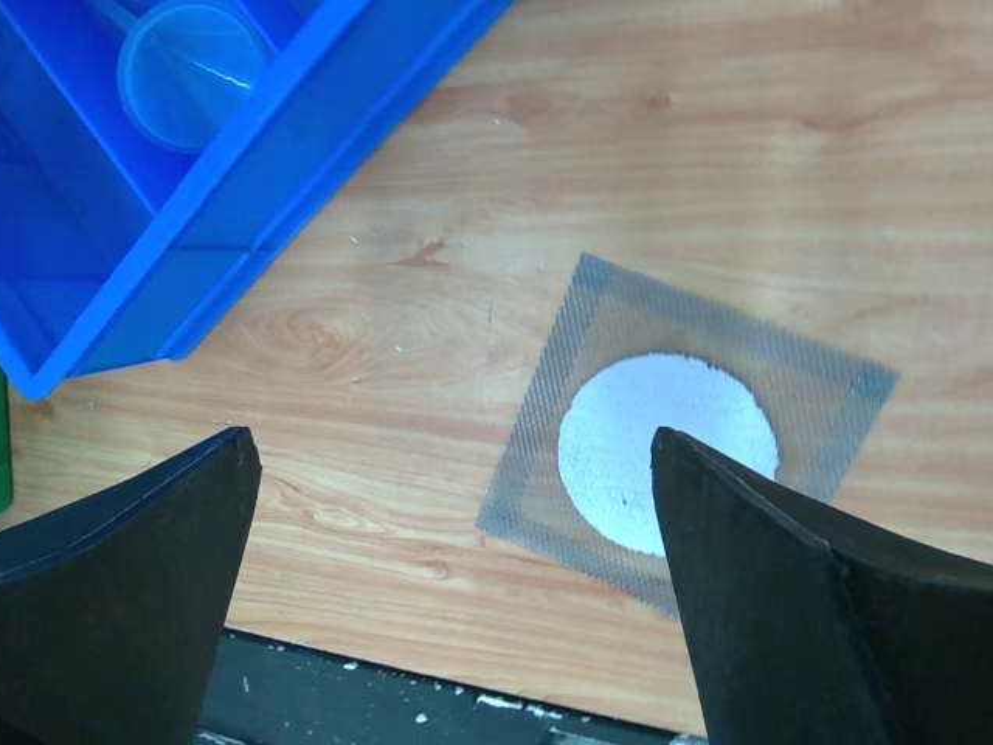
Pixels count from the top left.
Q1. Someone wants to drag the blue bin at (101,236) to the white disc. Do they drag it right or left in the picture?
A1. right

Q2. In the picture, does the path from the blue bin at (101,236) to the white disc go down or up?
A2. down

